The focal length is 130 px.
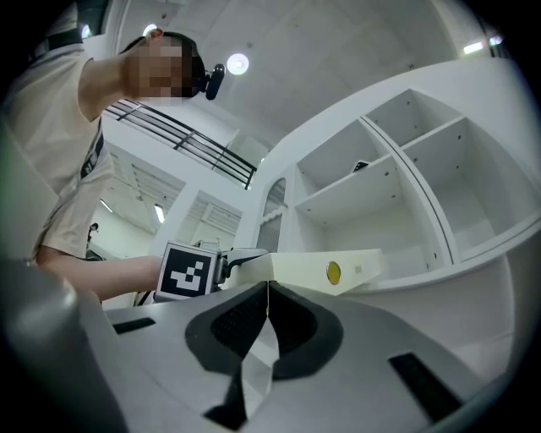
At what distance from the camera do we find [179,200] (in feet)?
4.819

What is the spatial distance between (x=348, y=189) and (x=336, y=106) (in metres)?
1.513

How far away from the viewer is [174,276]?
10.3 centimetres

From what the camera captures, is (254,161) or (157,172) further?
(254,161)

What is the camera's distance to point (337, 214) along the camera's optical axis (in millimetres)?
501

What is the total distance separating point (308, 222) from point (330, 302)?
49.1 cm

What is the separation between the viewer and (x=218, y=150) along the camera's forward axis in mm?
2436

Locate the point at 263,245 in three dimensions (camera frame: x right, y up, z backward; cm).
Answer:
(-3.1, -12.9, -56.5)

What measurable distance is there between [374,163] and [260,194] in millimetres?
1437

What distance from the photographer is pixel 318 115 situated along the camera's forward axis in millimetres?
1422

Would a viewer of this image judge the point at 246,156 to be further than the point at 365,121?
Yes

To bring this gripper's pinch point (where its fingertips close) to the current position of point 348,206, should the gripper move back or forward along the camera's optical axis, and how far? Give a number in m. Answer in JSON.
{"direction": "forward", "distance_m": 0.346}

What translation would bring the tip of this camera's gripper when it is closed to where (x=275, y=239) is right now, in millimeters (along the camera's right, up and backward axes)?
(31, -38, -398)

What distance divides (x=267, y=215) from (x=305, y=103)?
3915 millimetres

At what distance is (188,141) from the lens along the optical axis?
6.627 ft

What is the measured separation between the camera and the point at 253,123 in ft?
10.503

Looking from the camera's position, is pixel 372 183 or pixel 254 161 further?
pixel 254 161

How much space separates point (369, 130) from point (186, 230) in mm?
3884

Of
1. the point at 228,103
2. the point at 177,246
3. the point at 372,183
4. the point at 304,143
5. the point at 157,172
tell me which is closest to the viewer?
the point at 177,246

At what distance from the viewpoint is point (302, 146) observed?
4.315 feet

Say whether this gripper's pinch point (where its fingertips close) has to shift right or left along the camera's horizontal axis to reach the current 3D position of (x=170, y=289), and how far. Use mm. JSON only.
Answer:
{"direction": "left", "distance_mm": 91}

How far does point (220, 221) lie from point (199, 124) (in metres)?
2.499

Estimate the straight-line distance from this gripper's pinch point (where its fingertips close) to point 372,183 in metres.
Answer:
0.442

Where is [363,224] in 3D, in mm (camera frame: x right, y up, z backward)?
(383, -30, -452)

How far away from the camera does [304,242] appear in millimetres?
483

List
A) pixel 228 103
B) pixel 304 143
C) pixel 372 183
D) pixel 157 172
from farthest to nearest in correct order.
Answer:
pixel 228 103 > pixel 157 172 > pixel 304 143 > pixel 372 183

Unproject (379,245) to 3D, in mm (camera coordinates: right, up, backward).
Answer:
(394, -103, -368)
